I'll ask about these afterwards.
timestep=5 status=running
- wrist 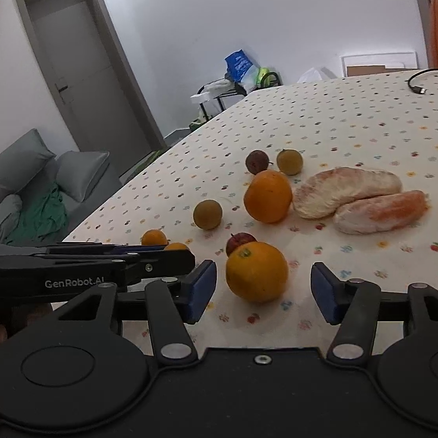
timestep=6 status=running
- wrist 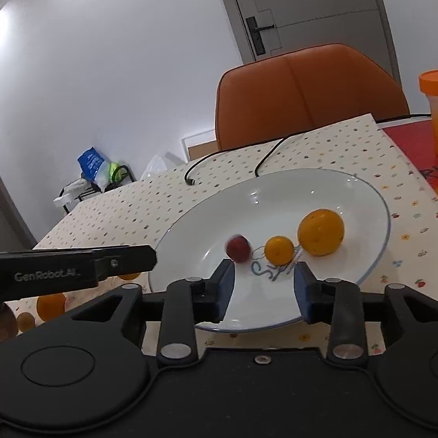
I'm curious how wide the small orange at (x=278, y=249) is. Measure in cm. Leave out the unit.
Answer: 2.5
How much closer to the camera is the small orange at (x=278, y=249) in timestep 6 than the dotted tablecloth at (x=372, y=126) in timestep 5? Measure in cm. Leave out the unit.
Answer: 9.1
